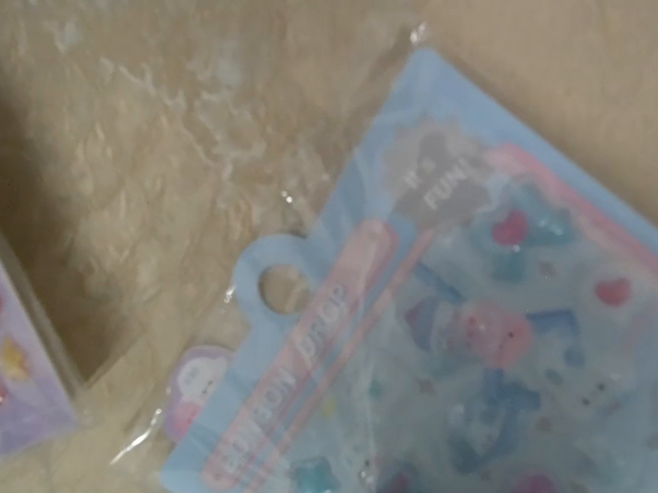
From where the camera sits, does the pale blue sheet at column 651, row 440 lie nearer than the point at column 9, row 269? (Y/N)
Y
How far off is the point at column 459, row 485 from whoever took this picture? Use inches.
about 3.6 in
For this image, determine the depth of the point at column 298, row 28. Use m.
about 0.091 m
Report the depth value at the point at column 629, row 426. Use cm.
about 8.1 cm
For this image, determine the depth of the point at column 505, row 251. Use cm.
about 8.5 cm
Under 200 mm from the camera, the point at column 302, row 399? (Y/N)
Y
